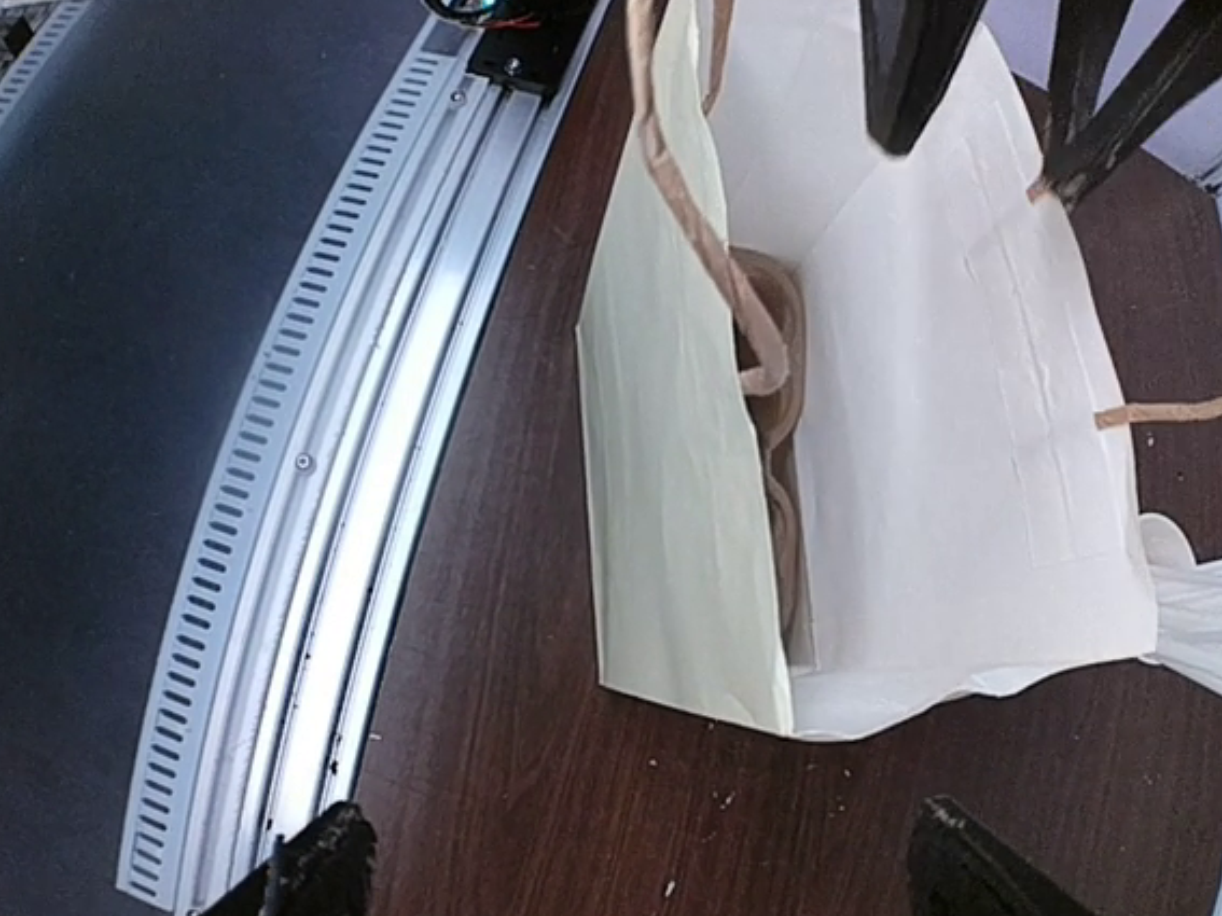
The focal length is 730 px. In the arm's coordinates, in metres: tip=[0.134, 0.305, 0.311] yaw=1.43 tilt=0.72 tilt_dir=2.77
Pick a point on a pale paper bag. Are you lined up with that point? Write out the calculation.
Pale paper bag: at (973, 539)
Going straight down, the gripper lands at: (531, 716)
Error right in the image ≈ 0.136 m
Error up in the image ≈ 0.063 m
Image right, in the arm's axes = (cos(yaw), sin(yaw)) = (cos(1.43), sin(1.43)) = (0.140, 0.990)
Image up, in the arm's axes = (-sin(yaw), cos(yaw)) = (-0.990, 0.140)
Move = error right × image right + error up × image up = 0.136 × (0.140, 0.990) + 0.063 × (-0.990, 0.140) = (-0.043, 0.143) m
Target = tip + move = (0.134, 0.305) + (-0.043, 0.143) = (0.091, 0.448) m
Distance to move = √((-0.043)² + 0.143²) = 0.149 m
Lined up (within 0.02 m)? 0.149 ≥ 0.02, so no
